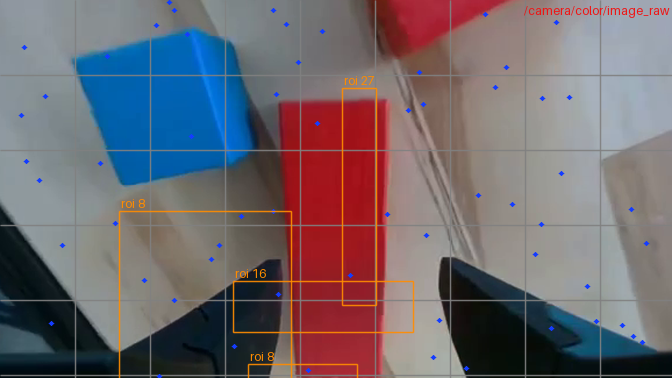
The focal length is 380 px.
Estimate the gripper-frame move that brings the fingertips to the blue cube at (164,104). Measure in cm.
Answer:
4.8 cm to the left, 4.8 cm up, 0.8 cm back.
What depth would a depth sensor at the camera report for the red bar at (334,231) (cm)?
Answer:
Approx. 10.8 cm.
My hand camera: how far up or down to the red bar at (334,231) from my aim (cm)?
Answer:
1.2 cm up.
